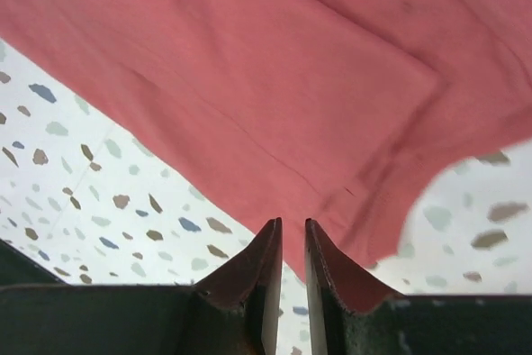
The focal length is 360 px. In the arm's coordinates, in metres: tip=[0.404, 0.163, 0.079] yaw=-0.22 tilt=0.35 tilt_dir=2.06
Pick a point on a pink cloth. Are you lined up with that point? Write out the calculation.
Pink cloth: at (304, 87)
Going straight down, the gripper lands at: (316, 158)
Offset right in the image: about -0.009 m
Offset up in the image: about 0.038 m
Image right, in the arm's axes = (cos(yaw), sin(yaw)) = (cos(-0.22), sin(-0.22)) = (0.976, -0.218)
Image up, in the arm's axes = (-sin(yaw), cos(yaw)) = (0.218, 0.976)
Move = offset right * image right + offset up * image up = -0.009 * (0.976, -0.218) + 0.038 * (0.218, 0.976) = (0.000, 0.039) m
Target = tip + move = (0.404, 0.163) + (0.000, 0.039) = (0.404, 0.202) m
Length of the move = sqrt(0.000^2 + 0.039^2) = 0.039 m
Lined up (within 0.02 m)? 0.039 >= 0.02, so no
